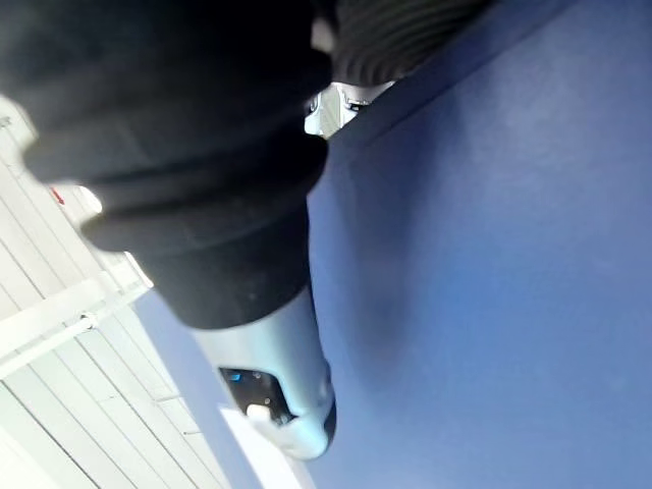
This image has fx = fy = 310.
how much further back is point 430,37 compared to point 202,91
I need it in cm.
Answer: 5.5cm.
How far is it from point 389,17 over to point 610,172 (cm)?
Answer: 9.2cm.
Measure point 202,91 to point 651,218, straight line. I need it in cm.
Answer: 13.8cm.
